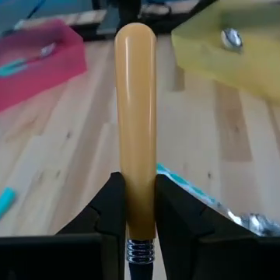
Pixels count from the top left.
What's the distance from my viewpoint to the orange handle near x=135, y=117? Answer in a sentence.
The depth is 9.5cm.

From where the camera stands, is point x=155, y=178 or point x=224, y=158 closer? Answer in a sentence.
It looks like point x=155, y=178 is nearer.

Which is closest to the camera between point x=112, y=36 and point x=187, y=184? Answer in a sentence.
That's point x=187, y=184.

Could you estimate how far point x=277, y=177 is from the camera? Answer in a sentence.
That's 32.6cm.

